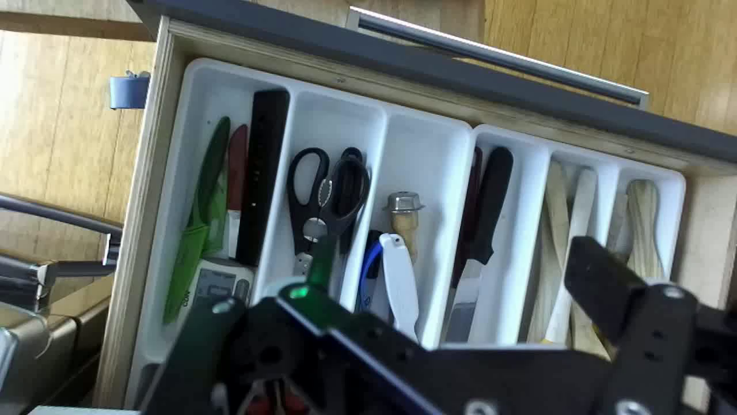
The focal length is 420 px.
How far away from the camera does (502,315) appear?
0.476 metres

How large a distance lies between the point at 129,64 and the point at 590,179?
112.7cm

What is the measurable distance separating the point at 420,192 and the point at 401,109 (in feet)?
0.295

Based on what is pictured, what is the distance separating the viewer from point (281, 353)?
0.115m

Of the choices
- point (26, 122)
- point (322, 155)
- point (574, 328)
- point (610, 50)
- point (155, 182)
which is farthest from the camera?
point (610, 50)

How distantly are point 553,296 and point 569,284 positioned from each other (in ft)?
1.159

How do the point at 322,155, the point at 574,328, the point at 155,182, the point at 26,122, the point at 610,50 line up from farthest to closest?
the point at 610,50
the point at 26,122
the point at 574,328
the point at 322,155
the point at 155,182

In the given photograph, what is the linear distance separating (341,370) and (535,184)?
42.7 centimetres

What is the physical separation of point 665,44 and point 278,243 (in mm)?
1559

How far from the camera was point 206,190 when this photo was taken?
419mm

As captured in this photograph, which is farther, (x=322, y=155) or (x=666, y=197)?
(x=666, y=197)

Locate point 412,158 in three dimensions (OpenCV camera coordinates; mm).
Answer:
(44, -54, 452)

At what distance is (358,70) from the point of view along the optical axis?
0.393 metres

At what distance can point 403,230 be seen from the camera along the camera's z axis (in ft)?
1.445

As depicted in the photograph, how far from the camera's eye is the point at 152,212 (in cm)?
36.3

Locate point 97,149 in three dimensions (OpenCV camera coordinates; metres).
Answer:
(-0.710, -0.154, 1.093)

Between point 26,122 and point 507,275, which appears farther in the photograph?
point 26,122

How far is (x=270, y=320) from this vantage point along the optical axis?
112 mm

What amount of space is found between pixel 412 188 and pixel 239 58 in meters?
0.214

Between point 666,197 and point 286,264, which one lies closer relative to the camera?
point 286,264

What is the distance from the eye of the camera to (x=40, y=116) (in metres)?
1.060

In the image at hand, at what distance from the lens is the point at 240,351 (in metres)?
0.104

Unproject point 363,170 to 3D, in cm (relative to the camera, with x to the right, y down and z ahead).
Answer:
(-0.8, -3.9, 42.6)
